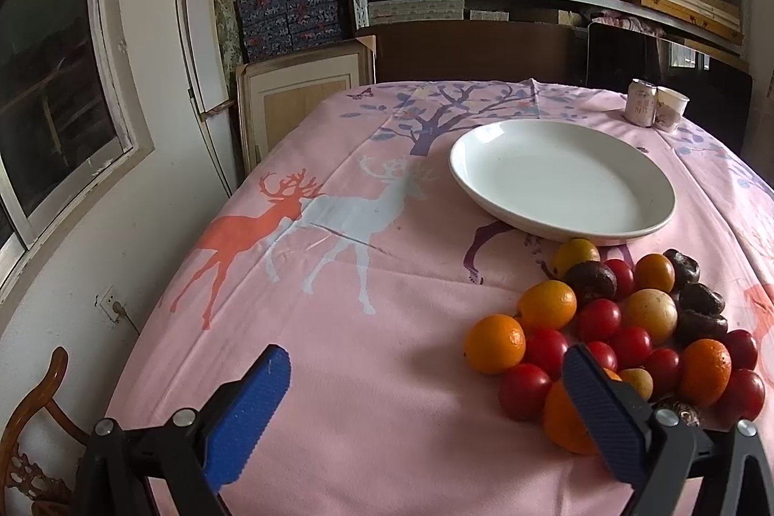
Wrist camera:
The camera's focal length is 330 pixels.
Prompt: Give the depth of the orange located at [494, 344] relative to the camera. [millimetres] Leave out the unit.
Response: 180

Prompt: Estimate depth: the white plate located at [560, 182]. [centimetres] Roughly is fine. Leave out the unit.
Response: 35

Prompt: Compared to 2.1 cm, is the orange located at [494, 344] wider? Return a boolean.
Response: True

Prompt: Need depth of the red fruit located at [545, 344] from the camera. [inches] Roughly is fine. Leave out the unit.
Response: 7

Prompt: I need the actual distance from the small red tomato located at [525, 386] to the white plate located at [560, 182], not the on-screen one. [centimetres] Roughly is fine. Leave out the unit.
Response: 27

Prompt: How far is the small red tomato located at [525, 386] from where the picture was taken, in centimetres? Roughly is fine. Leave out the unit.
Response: 16

